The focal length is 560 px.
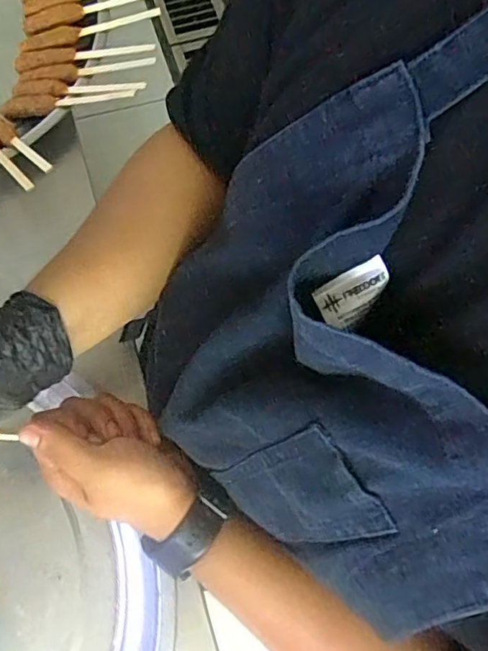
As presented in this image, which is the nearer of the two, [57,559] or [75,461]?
[75,461]

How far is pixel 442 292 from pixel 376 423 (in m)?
0.058

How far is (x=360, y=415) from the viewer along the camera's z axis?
0.246 metres

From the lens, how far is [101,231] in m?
0.377

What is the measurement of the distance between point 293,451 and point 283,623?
0.138m

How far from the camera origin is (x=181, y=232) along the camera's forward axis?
390 millimetres

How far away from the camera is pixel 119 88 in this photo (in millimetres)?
568

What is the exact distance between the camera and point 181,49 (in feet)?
1.940

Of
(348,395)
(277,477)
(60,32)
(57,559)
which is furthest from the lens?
(60,32)

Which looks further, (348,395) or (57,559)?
(57,559)

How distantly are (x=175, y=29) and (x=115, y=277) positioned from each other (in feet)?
1.288

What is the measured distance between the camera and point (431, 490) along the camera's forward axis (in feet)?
0.766

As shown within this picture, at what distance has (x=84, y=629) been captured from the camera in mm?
498

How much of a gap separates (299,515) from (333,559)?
25 mm

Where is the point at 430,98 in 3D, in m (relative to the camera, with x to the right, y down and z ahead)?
(0.066, -0.083, 0.212)

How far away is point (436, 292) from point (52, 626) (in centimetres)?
45.3

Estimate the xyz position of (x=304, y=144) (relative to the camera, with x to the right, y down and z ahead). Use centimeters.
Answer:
(2.5, -8.1, 24.9)

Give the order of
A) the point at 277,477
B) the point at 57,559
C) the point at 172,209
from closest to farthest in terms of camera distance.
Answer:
the point at 277,477, the point at 172,209, the point at 57,559

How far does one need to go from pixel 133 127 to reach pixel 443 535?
18.45 inches

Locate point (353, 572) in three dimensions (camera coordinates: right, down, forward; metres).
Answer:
(0.049, 0.116, 0.287)

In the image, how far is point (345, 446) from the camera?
25.4 cm

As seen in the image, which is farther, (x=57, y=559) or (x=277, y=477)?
(x=57, y=559)

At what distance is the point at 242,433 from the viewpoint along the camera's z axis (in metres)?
0.308
